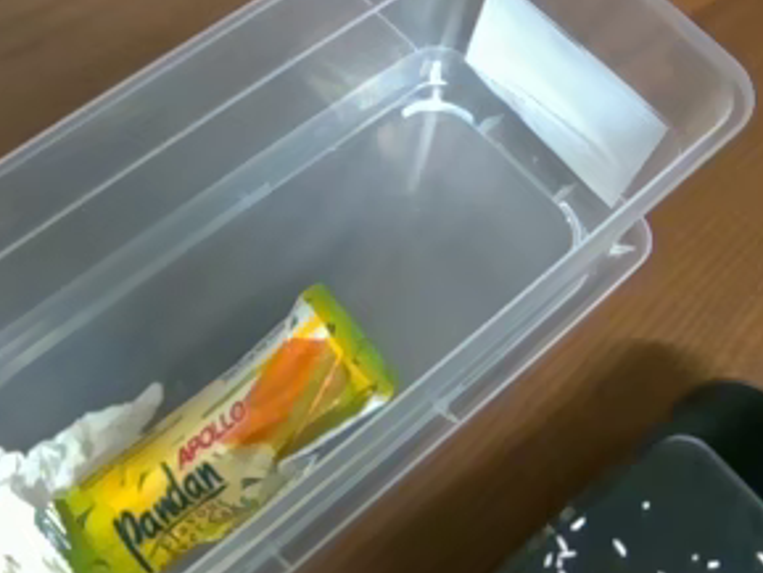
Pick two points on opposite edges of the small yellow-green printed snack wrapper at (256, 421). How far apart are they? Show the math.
True size: about 13.1 cm
Endpoints: (75, 572), (360, 336)
Size in pixels = sqrt((360 - 75)^2 + (572 - 336)^2) = 370 px
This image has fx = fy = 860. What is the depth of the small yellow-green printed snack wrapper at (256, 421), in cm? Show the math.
Distance from the camera = focal length * true size / size in pixels = 860 * 13.1 / 370 = 30.4 cm
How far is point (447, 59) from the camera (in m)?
0.375
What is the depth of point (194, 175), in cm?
32.7
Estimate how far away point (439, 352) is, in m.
0.347
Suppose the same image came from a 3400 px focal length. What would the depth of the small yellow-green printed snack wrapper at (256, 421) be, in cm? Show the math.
Distance from the camera = focal length * true size / size in pixels = 3400 * 13.1 / 370 = 120.4 cm
